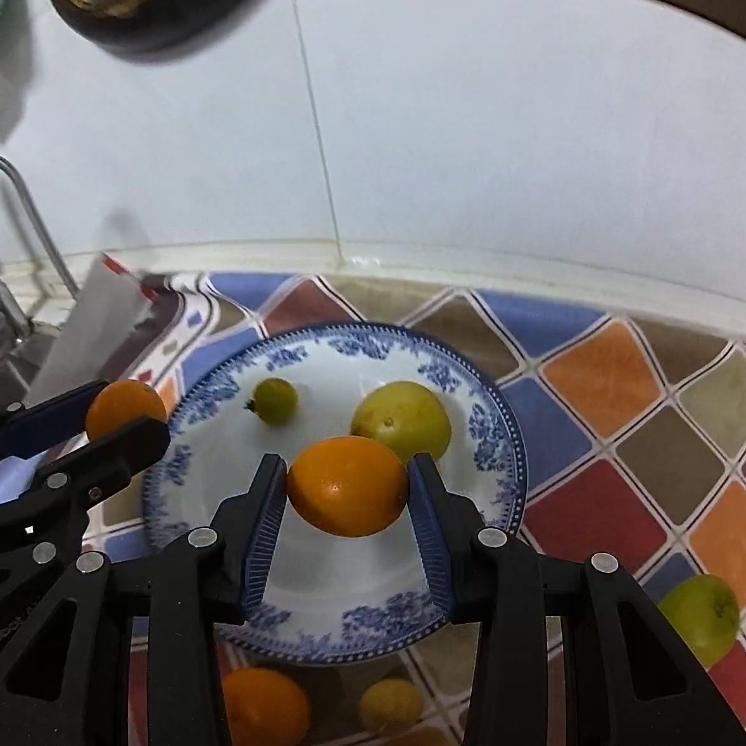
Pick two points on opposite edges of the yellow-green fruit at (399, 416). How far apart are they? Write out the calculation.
True span ~ 4.6 cm
Edge pixels: (364, 397), (448, 443)
Apparent span = sqrt((448 - 364)**2 + (443 - 397)**2) = 96 px
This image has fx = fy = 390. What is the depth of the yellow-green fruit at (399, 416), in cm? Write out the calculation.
Distance = focal length * true span / apparent span = 390 * 4.6 / 96 = 18.7 cm
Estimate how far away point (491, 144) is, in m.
0.192
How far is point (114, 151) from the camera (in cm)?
27.3
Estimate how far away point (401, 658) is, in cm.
13.4
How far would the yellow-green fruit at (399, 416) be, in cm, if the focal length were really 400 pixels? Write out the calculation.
Distance = focal length * true span / apparent span = 400 * 4.6 / 96 = 19.2 cm
